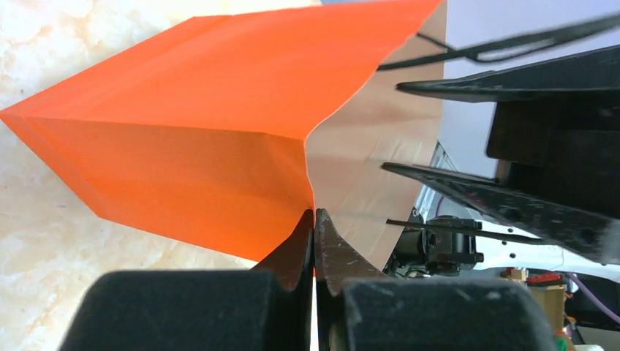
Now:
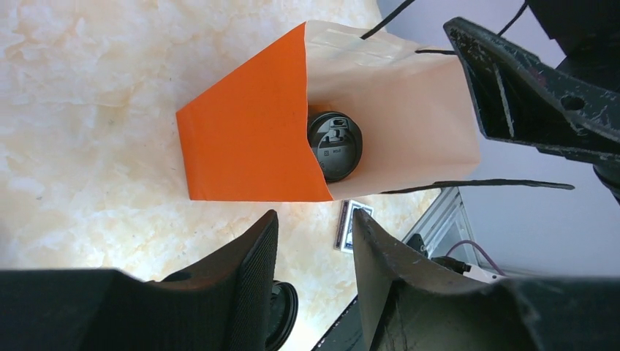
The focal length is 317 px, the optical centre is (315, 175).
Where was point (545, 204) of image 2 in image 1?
hidden
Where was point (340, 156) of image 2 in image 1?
hidden
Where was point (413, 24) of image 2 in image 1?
out of view
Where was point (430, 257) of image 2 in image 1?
[425, 221]
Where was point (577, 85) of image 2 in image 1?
moved
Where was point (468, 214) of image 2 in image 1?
[454, 162]
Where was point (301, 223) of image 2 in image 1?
hidden
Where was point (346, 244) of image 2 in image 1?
hidden
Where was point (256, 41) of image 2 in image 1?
[140, 21]
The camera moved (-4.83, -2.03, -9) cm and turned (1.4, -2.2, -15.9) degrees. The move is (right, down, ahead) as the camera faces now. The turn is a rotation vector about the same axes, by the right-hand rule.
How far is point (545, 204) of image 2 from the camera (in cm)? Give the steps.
Match in image 1: hidden, so can't triangulate
Depth by eye ≈ 70.0 cm
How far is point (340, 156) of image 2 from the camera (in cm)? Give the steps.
Match in image 1: hidden, so can't triangulate
Depth by eye ≈ 38.7 cm
